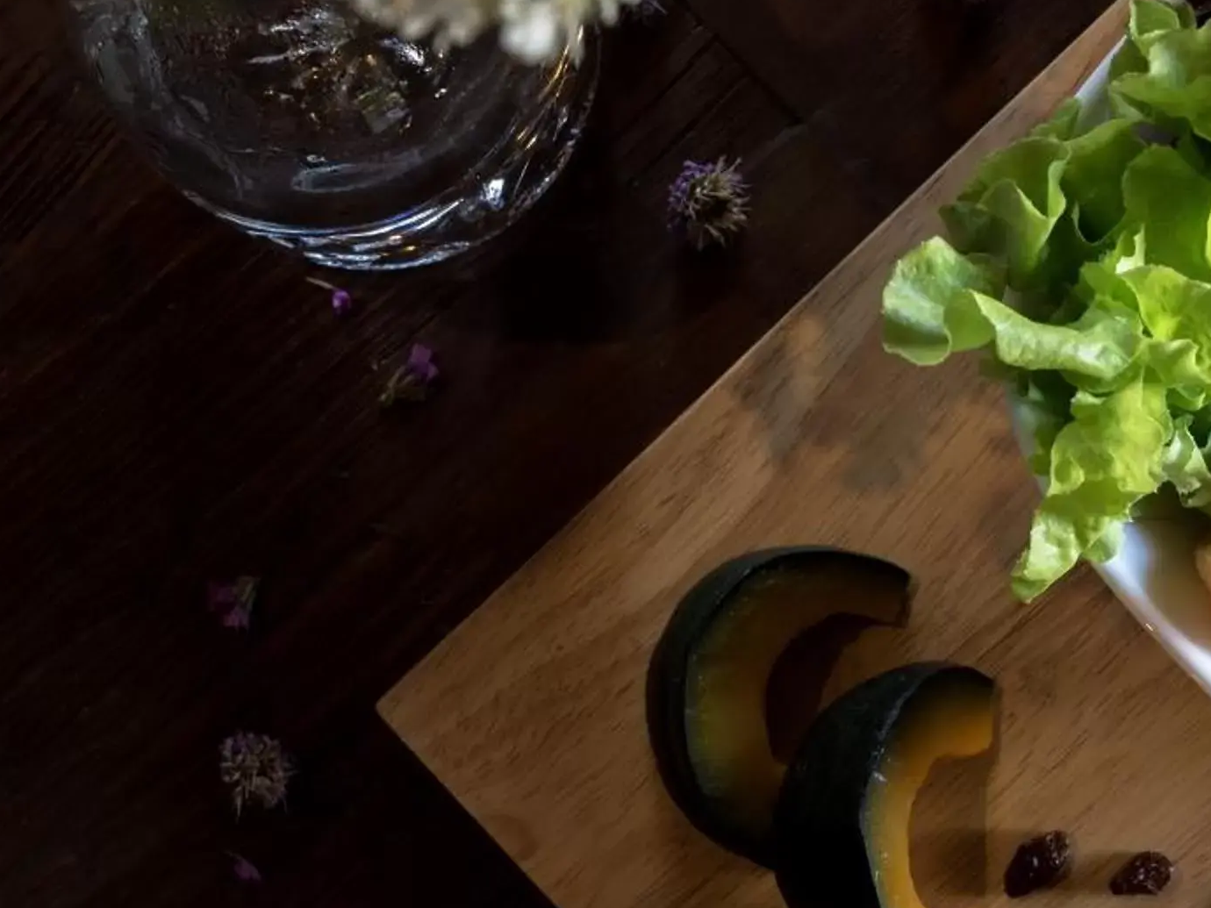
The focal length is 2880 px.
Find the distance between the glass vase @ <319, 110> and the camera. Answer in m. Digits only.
0.522
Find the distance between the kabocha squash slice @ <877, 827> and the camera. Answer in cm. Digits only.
52.1
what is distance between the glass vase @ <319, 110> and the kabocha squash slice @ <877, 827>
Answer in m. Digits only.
0.165
